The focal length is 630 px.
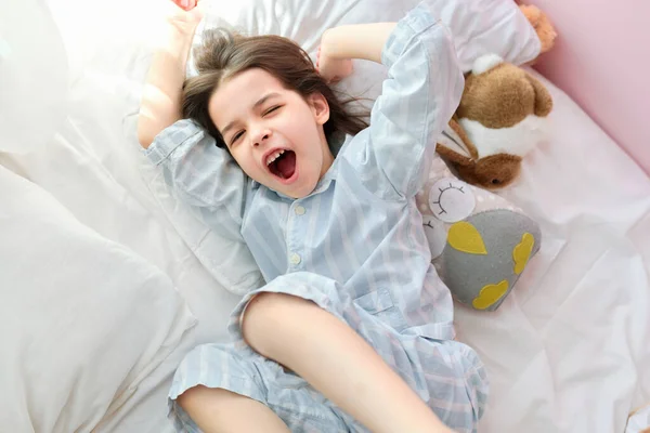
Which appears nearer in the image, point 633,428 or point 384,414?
point 384,414

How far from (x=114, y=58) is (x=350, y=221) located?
0.51m

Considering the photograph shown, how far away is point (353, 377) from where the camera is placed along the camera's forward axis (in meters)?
0.77

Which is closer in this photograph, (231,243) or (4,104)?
(4,104)

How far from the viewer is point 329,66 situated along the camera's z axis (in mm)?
1093

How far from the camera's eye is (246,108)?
0.98 metres

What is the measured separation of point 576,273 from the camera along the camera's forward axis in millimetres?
1127

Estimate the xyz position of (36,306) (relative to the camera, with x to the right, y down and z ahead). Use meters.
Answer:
(-0.37, 0.12, 0.81)

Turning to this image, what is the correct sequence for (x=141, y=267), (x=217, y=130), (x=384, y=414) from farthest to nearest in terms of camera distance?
1. (x=217, y=130)
2. (x=141, y=267)
3. (x=384, y=414)

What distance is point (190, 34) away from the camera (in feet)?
3.74

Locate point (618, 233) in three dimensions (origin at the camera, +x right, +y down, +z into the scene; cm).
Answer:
(53, 3, 114)

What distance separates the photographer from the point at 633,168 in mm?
1225

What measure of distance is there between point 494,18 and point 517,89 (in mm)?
207

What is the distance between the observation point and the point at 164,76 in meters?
1.08

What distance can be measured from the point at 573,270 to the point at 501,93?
340 millimetres

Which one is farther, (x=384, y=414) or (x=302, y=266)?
(x=302, y=266)

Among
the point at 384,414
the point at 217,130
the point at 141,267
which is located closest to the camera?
the point at 384,414

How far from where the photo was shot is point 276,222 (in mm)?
1021

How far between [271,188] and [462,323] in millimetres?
394

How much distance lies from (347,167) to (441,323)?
11.0 inches

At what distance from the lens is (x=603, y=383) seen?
103cm

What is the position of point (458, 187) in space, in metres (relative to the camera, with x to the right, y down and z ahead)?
(0.23, -0.05, 1.08)

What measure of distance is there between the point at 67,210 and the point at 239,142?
0.90 ft
